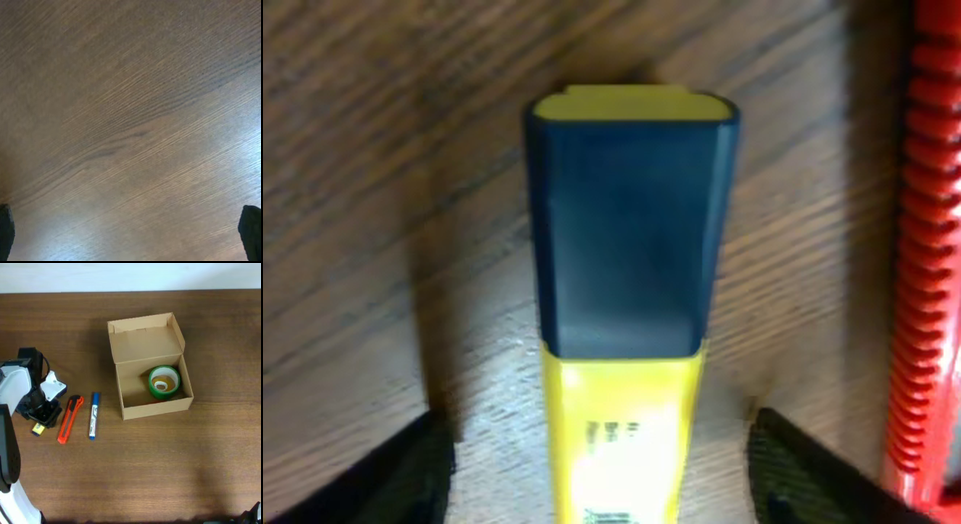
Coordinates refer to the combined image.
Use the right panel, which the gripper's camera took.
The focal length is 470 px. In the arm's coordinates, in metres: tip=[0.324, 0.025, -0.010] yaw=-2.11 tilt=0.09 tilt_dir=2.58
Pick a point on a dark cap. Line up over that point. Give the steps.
Dark cap: at (628, 248)
Where the gripper would land: (599, 430)
Offset right in the image ≈ 0.003 m
Offset up in the image ≈ 0.051 m
Image right, in the arm's axes = (cos(yaw), sin(yaw)) = (cos(-2.11), sin(-2.11)) = (-0.513, -0.858)
Image up, in the arm's axes = (-sin(yaw), cos(yaw)) = (0.858, -0.513)
Move = offset right × image right + offset up × image up = 0.003 × (-0.513, -0.858) + 0.051 × (0.858, -0.513) = (0.042, -0.029) m
New position = tip + move = (0.324, 0.025) + (0.042, -0.029) = (0.366, -0.004) m
Length of the move = √(0.042² + (-0.029)²) = 0.051 m
Lined up already (within 0.02 m)? 0.051 ≥ 0.02, so no
